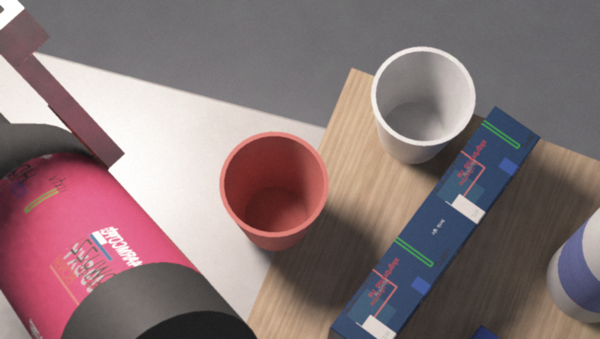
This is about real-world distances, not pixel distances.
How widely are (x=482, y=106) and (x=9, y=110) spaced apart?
0.828 m

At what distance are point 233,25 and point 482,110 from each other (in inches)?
13.24

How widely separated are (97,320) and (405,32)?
118.9 cm

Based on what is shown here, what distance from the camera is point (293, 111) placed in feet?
5.359

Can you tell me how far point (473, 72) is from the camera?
64.94 inches

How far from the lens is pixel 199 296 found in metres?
0.523

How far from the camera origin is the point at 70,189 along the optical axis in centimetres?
59.2

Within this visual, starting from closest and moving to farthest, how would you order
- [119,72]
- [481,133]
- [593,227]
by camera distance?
1. [593,227]
2. [481,133]
3. [119,72]

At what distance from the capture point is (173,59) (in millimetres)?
1650

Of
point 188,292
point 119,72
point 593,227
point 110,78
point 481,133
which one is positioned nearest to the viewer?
point 188,292

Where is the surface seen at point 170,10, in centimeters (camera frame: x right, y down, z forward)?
(-16.7, -20.5, 166.8)

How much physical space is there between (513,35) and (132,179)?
85.6 centimetres

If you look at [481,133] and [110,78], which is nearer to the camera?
[481,133]

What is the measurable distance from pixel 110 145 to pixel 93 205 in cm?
5.1

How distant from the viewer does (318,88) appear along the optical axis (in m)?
1.642

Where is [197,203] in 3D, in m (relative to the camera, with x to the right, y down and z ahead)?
(-0.073, 0.024, 0.921)

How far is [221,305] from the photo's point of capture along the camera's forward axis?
0.526 meters

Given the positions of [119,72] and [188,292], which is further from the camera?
[119,72]

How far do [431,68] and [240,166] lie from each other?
149mm

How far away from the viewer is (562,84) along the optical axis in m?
1.646

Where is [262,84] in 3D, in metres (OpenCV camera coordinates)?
(-0.047, -0.108, 1.643)

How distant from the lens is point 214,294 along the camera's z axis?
1.757 ft

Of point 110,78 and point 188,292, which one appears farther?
point 110,78
